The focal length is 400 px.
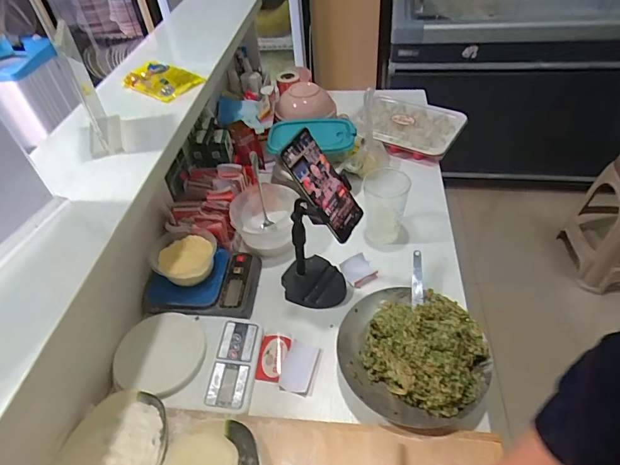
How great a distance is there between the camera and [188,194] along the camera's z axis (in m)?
0.866

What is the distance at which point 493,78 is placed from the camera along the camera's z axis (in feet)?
5.389

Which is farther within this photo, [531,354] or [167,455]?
[531,354]

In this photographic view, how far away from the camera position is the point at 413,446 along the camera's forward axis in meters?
0.531

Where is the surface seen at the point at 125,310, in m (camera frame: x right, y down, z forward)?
(-0.315, 0.133, 0.687)

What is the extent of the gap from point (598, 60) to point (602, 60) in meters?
0.014

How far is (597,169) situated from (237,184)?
173.0 centimetres

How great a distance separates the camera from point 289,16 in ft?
6.123

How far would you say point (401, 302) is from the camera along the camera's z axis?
683 mm

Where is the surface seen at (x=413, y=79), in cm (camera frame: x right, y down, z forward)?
(45.9, -67.7, 178.7)

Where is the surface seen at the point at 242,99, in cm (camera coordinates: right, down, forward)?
(-18.9, -37.0, 112.7)

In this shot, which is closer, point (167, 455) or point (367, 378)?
point (167, 455)

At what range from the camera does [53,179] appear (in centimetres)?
58.2

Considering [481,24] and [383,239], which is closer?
[383,239]

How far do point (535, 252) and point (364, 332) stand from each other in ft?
4.706

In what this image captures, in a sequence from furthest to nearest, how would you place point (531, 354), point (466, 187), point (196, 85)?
1. point (466, 187)
2. point (531, 354)
3. point (196, 85)

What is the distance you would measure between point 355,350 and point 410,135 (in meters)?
0.649

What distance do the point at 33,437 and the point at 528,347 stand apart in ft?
5.579

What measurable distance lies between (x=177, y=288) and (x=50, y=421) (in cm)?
26.2

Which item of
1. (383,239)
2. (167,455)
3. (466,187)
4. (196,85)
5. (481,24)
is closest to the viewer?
(167,455)

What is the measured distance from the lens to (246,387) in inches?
24.51

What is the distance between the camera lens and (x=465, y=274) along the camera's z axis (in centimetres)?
176.4

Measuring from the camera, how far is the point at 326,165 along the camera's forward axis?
57.8cm
